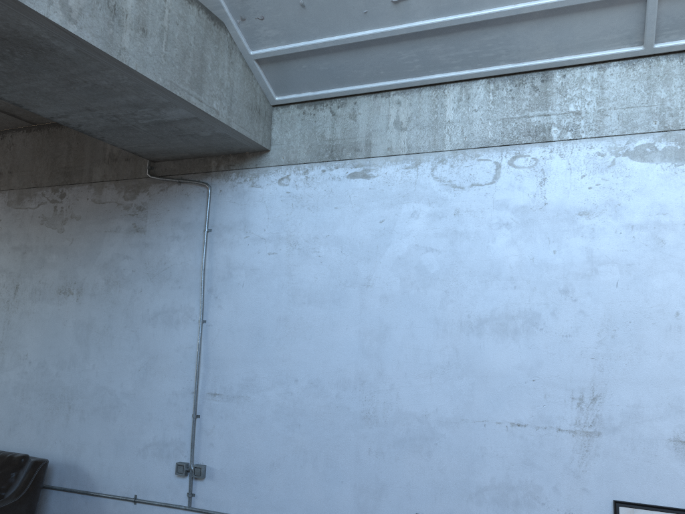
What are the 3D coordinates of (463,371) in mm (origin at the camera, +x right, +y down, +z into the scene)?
(753, 716, 3701)

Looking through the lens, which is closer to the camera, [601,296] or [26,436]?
[601,296]

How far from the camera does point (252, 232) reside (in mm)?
4426

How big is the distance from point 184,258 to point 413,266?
1845 millimetres

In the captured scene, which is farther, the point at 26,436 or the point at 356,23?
the point at 26,436

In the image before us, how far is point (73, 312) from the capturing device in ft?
16.4

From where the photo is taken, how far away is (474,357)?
12.1 ft

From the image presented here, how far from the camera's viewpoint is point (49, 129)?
5412 millimetres

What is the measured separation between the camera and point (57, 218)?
206 inches

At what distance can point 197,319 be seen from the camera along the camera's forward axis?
452 centimetres

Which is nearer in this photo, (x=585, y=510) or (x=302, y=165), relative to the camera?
(x=585, y=510)

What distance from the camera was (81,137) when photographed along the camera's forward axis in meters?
5.24

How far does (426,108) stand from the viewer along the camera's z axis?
4024mm

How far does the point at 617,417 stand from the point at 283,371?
2.14 m

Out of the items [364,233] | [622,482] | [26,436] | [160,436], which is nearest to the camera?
[622,482]

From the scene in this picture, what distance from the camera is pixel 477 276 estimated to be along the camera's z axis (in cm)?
374

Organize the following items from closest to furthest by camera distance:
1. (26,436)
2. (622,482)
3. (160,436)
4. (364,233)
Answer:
(622,482) < (364,233) < (160,436) < (26,436)

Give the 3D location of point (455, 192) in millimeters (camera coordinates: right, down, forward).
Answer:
(736, -421, 3871)

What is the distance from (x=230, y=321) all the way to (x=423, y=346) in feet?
4.83

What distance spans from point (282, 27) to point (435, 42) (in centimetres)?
100

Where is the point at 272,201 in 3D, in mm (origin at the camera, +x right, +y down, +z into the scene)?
(-518, -414, 4395)

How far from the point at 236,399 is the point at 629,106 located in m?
3.23

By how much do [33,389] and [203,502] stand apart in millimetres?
1923
